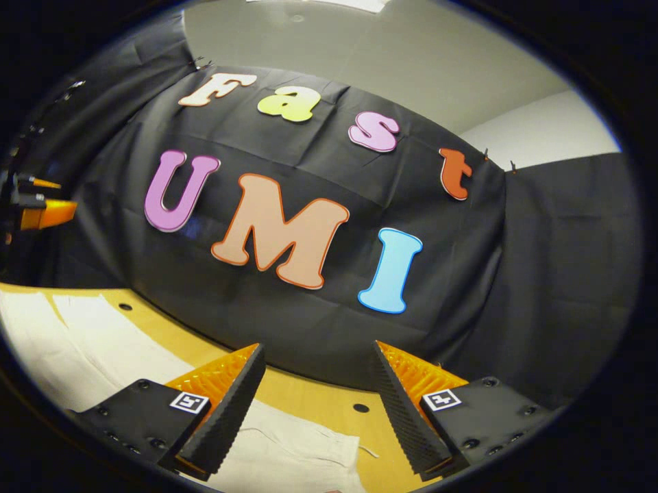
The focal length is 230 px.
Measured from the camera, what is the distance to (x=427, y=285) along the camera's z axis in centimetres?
71.2

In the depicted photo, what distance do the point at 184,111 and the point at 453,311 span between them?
1.325 meters

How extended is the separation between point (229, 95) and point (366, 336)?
1.114 metres

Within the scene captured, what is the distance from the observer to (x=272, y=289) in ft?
2.156

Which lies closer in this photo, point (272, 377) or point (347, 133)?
point (272, 377)

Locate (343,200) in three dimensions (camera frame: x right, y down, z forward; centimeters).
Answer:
(4.7, -16.9, 70.4)

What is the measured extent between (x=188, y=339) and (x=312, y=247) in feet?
1.830

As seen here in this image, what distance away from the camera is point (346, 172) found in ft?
2.348

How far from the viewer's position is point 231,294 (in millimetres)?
636

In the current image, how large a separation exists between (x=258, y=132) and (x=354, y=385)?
1.066m

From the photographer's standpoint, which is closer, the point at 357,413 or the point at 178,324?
the point at 357,413

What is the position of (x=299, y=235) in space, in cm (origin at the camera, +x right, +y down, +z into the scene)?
(-9.0, -4.0, 67.8)

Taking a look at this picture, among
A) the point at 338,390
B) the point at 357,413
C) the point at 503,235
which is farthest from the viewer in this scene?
the point at 503,235

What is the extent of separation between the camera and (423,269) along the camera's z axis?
2.373 ft

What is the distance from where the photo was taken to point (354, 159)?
28.65 inches

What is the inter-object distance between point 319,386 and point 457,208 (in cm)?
91.7

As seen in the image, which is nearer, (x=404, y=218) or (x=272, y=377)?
(x=272, y=377)

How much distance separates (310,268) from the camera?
2.218ft

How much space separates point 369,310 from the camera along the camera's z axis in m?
0.679

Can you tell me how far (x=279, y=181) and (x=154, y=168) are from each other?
0.450 metres

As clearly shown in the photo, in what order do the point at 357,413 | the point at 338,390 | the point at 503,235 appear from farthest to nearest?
the point at 503,235
the point at 338,390
the point at 357,413

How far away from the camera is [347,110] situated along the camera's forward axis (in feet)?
2.442

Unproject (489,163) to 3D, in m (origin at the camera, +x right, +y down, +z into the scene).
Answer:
(0.828, -0.486, 0.829)
